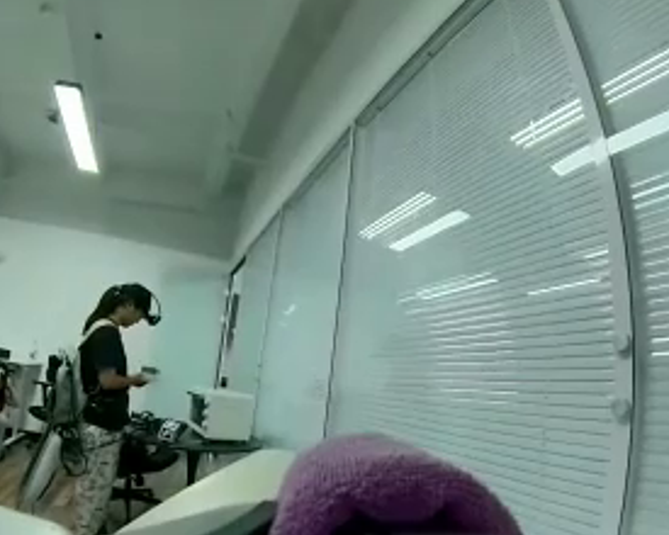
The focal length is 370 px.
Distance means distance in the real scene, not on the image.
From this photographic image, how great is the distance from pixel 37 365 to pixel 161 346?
1445 mm

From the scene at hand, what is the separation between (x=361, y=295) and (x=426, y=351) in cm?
46.0

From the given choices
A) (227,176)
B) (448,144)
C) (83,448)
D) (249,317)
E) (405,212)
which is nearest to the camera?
(448,144)

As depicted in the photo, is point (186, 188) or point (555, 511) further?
point (186, 188)

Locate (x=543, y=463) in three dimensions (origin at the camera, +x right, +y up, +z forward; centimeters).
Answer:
(40.6, -35.7, 59.3)

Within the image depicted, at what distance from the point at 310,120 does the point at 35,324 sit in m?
3.707

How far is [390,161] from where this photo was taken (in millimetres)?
1448

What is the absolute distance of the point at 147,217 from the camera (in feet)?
14.103

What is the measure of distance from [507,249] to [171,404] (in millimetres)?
4106

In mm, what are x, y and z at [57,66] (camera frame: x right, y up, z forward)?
(-2315, 1819, 2545)

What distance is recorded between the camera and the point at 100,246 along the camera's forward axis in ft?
13.023

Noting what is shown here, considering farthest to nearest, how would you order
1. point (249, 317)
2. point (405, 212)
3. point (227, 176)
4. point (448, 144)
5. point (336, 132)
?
point (227, 176), point (249, 317), point (336, 132), point (405, 212), point (448, 144)

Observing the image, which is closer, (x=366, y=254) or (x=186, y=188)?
(x=366, y=254)

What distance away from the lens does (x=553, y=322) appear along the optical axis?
26.44 inches

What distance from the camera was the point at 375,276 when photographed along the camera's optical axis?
1.343 metres

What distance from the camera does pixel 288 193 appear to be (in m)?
2.637

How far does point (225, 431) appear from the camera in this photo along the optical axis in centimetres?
181.4

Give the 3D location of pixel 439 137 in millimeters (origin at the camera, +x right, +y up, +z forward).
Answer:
(343, 431, 1189)

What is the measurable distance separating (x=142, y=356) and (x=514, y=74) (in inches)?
167.96

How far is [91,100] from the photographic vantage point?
9.646ft

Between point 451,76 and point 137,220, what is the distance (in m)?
4.155

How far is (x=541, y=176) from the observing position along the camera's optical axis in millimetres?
782

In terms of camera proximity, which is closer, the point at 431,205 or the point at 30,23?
the point at 431,205
